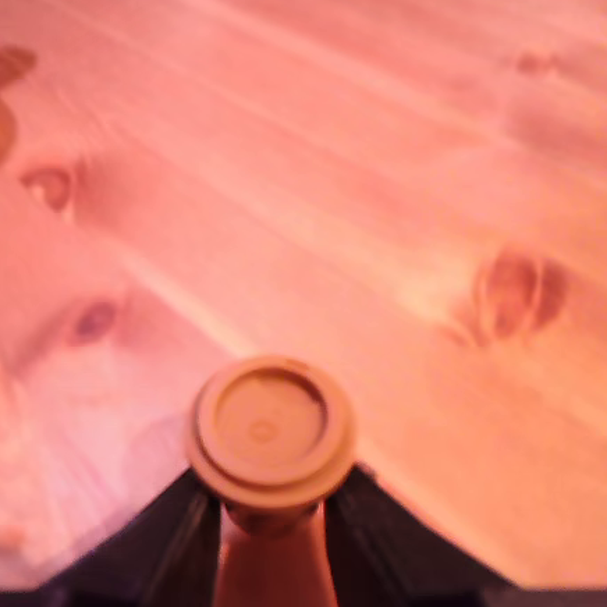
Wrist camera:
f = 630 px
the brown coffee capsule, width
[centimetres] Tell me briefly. About 2.7 cm.
